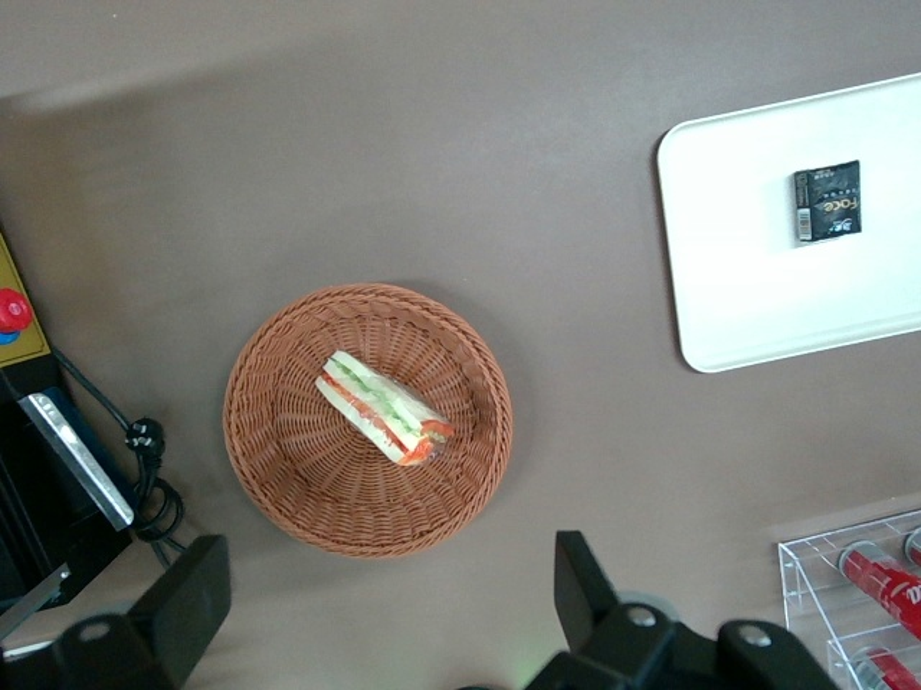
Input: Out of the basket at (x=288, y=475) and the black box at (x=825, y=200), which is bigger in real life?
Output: basket
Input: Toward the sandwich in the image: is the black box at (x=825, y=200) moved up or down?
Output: down
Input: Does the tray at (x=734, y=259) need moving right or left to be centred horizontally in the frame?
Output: left
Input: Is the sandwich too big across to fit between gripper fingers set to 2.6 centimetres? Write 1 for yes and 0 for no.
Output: 1
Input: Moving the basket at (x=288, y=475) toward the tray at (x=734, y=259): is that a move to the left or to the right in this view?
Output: right
